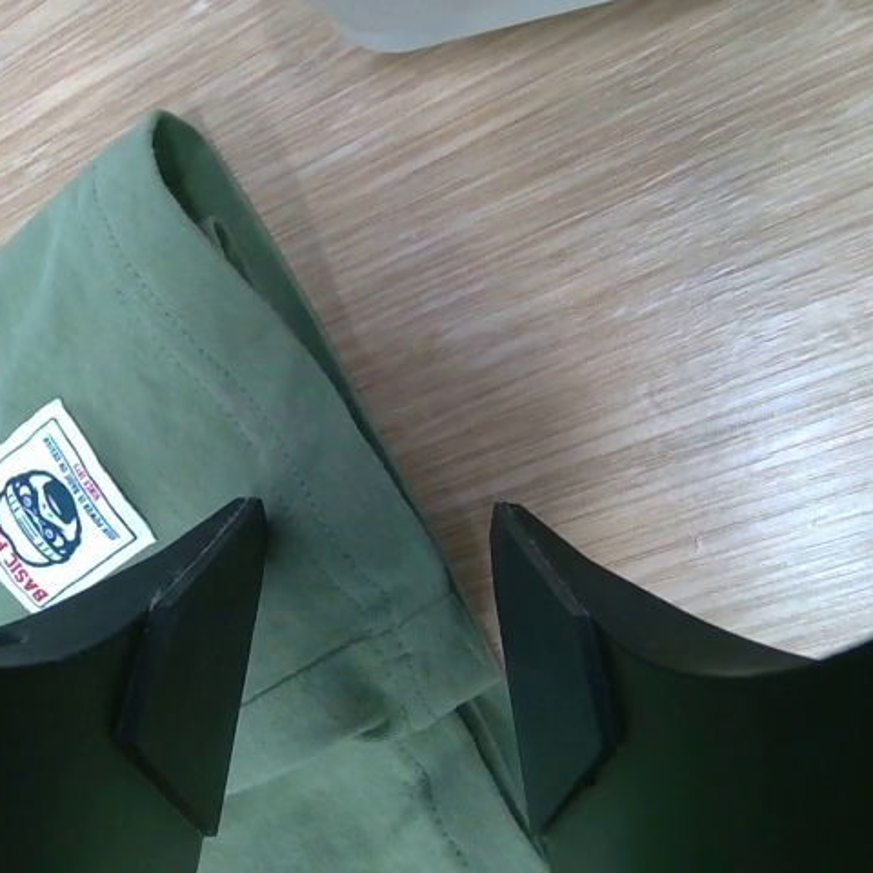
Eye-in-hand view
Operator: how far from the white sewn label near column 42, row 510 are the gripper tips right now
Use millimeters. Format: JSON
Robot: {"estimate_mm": 77}
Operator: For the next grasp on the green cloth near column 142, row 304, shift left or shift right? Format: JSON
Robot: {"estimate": "left"}
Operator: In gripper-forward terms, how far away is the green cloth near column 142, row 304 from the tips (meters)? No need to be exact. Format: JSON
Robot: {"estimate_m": 0.03}
